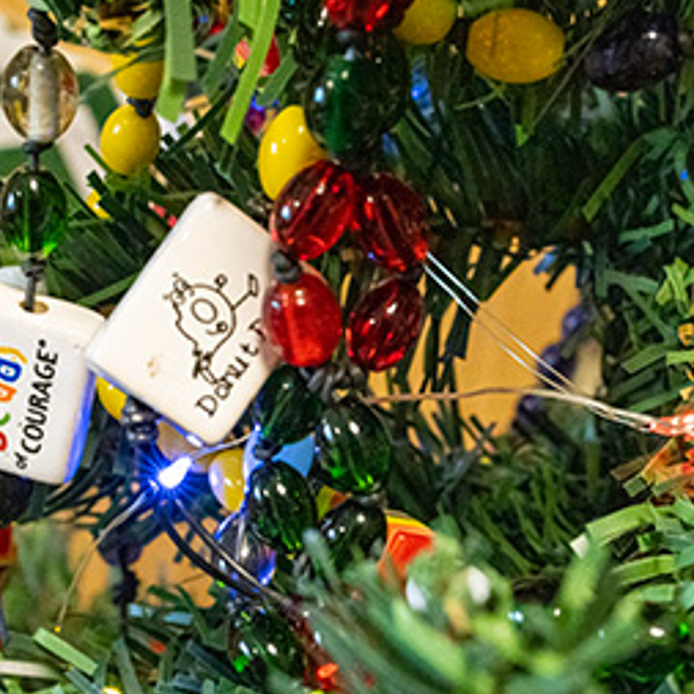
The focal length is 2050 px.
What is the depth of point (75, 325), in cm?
22.3
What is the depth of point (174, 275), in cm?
21.5
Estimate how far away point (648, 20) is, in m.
0.218
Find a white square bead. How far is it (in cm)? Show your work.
Location: (196, 322)
Edges: (171, 421), (226, 204)
Span in pixels = √((226 − 171)² + (421 − 204)²) = 224 px
True span ≈ 2.4 cm
Distance = focal length × true span / span in pixels = 2050 × 2.4 / 224 = 22.0 cm
